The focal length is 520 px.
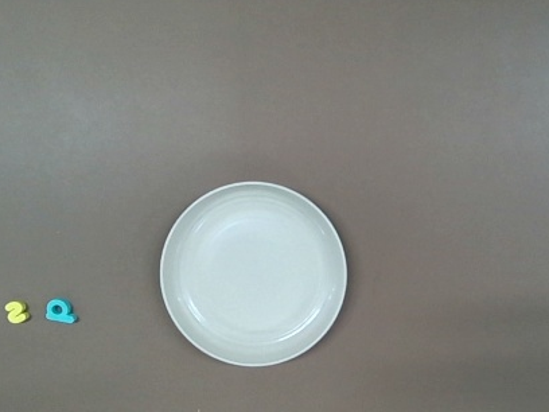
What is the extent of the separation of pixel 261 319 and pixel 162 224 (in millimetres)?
152

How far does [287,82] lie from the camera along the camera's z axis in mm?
569

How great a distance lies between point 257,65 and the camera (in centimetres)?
57.0

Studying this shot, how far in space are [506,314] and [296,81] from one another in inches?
13.61

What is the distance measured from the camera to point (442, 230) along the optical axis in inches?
22.15

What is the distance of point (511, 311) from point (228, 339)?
0.318m

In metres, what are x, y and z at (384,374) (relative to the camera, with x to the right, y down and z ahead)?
(0.124, 0.190, 0.570)

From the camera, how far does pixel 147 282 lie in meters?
0.584

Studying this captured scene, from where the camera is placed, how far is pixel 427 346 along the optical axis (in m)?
0.566

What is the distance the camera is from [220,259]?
571 millimetres

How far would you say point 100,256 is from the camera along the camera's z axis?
0.586 meters

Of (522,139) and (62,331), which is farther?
(62,331)

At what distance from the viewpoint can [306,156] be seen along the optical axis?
569 mm

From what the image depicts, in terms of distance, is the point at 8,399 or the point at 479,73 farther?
the point at 8,399

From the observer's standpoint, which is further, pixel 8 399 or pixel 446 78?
pixel 8 399

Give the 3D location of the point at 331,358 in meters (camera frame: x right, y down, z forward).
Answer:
(0.064, 0.172, 0.573)

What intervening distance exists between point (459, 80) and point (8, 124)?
49.1cm

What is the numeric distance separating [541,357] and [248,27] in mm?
487

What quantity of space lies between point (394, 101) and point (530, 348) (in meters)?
0.314

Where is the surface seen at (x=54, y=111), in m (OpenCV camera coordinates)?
(-0.238, -0.102, 0.585)

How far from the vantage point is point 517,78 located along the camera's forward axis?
55.4 centimetres
